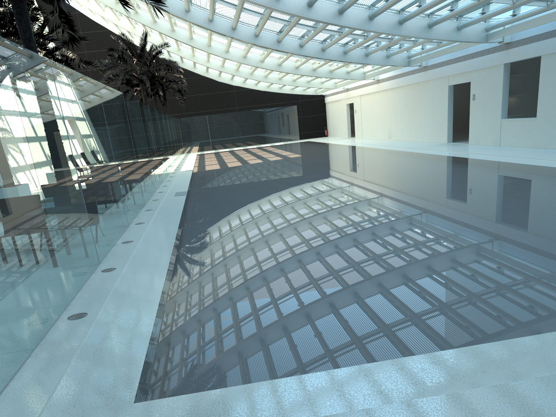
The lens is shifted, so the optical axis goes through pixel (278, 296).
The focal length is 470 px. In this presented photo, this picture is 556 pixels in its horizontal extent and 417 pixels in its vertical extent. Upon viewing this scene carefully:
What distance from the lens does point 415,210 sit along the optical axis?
26.6 feet

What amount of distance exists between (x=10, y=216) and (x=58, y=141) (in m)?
2.08

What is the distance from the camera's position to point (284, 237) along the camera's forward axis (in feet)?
23.9

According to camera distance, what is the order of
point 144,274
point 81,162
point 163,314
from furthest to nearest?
point 81,162 > point 144,274 > point 163,314

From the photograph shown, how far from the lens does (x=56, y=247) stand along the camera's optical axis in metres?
5.08

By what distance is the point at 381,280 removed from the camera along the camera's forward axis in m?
4.97

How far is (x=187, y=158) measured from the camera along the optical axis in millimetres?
30835

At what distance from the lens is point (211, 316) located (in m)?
4.53

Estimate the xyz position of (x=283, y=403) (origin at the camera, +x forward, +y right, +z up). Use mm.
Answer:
(2981, 32, -675)

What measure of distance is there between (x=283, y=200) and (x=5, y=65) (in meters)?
6.84

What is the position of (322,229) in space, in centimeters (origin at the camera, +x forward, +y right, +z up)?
(750, 70, 106)

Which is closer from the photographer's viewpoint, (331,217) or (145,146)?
(331,217)

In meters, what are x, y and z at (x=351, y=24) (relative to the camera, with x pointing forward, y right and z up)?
(14.31, 2.22, 8.23)

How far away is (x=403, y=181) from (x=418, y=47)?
13.3 m

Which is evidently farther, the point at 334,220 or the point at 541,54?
the point at 541,54

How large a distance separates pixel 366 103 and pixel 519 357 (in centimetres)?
2910

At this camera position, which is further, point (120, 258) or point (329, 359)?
point (120, 258)

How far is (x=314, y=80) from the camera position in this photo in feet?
99.0

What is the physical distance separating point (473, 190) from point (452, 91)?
12.4 m

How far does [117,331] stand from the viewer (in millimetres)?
4399

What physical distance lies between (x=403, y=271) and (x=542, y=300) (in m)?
1.45

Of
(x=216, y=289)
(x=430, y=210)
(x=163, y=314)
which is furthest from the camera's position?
(x=430, y=210)

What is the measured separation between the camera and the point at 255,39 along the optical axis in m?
19.5
